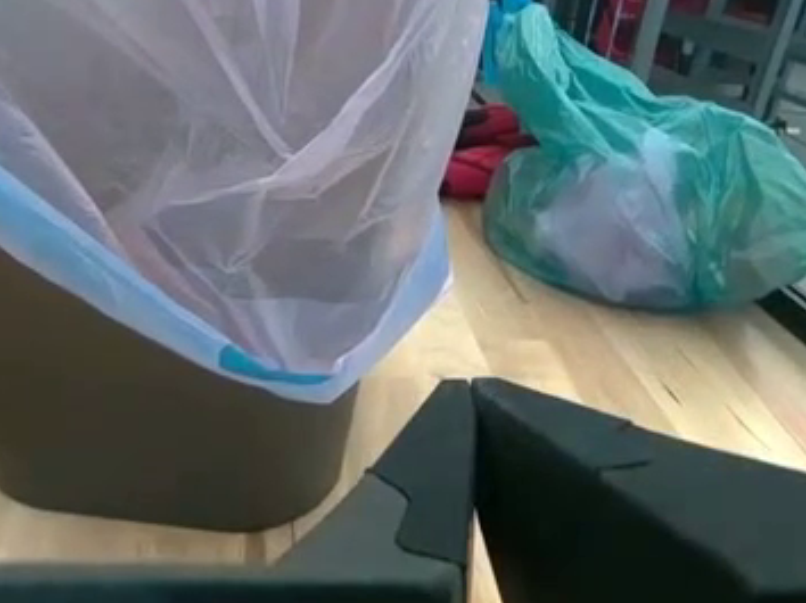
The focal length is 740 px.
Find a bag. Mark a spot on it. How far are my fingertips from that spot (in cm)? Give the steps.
Where the fingertips would meet: pixel (468, 405), depth ≈ 10.9 cm
Bag: pixel (659, 210), depth ≈ 46.0 cm
Forward = object depth − fingertip depth = 46.0 − 10.9 = 35.1 cm
Right of the fingertips ≈ 15.4 cm
Down from the fingertips ≈ -6.2 cm
Total distance = √(forward² + right² + down²) = √(35.1² + 15.4² + (-6.2)²) = 38.8 cm
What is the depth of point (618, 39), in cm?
407.0
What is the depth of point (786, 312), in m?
0.50
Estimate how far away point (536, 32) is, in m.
0.61
